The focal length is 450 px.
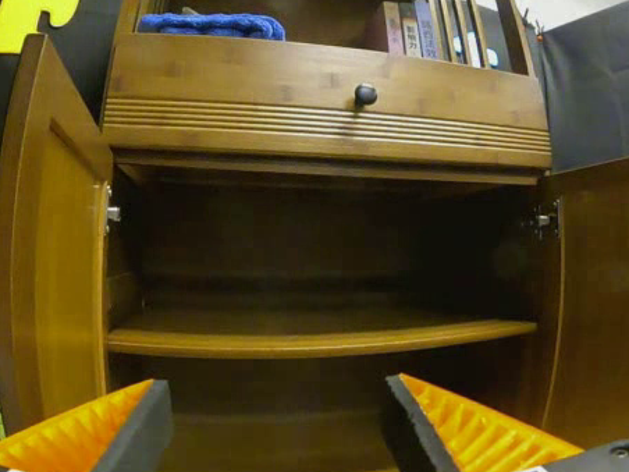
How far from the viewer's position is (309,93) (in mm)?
481

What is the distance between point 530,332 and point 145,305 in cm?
60.5

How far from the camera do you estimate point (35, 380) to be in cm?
17.4

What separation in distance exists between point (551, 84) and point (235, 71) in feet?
4.367

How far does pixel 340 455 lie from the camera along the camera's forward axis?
0.721m

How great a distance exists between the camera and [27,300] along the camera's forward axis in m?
0.171

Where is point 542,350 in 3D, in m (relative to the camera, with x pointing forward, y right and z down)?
(0.549, 0.317, 0.189)

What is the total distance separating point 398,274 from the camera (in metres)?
0.929

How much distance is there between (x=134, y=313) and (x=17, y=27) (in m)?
0.788

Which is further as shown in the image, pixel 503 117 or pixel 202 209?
pixel 202 209

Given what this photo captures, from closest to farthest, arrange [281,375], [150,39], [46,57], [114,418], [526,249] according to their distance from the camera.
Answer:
1. [114,418]
2. [46,57]
3. [150,39]
4. [526,249]
5. [281,375]

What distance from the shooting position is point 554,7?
1.644m

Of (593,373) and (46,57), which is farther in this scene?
(593,373)

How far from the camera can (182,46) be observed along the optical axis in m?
0.449

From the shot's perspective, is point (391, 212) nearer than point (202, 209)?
No

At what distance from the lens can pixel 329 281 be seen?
87.9 centimetres

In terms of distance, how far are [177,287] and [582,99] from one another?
4.483 ft

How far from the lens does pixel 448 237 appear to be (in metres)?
0.840

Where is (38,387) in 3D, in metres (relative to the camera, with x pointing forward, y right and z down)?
(0.177, -0.131, 0.090)

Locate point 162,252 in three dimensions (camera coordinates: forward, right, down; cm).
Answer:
(78.0, -27.6, 4.0)

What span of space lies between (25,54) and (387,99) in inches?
16.64

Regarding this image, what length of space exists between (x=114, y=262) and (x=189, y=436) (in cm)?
50.5

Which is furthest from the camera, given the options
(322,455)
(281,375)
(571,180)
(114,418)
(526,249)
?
(281,375)
